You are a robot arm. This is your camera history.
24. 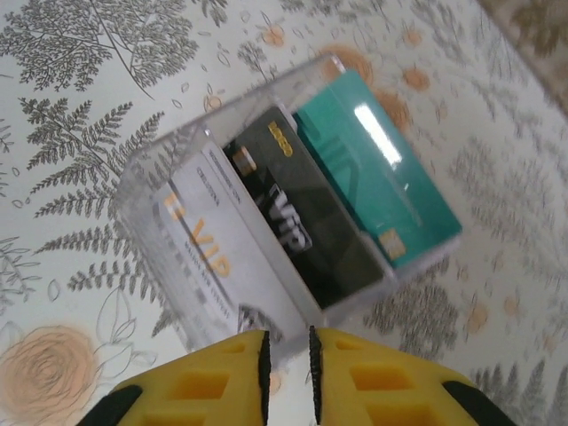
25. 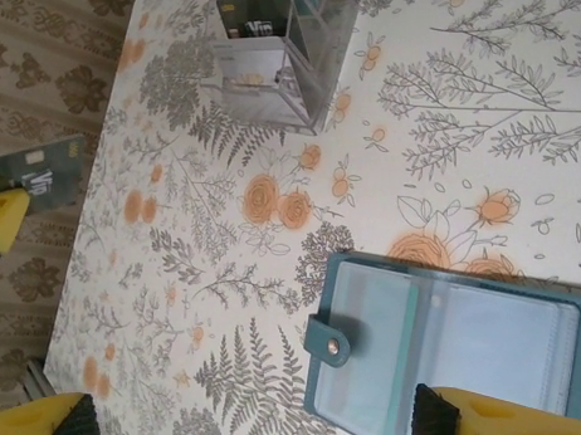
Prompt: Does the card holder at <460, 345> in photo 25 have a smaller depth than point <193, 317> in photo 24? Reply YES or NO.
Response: NO.

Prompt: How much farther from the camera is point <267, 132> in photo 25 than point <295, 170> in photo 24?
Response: 24.9 cm.

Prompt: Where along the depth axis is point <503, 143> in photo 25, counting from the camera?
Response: 26.1 cm.

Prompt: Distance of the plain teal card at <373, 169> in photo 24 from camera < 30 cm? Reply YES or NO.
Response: YES.

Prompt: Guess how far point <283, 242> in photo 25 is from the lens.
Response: 36.2 cm.

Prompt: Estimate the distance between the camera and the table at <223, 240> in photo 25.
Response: 41.3 cm.

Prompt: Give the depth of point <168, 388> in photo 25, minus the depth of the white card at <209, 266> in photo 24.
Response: 28.3 cm.

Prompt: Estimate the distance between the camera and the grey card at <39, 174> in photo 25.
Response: 26.9 cm.

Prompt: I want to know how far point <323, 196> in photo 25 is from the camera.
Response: 34.1 cm.

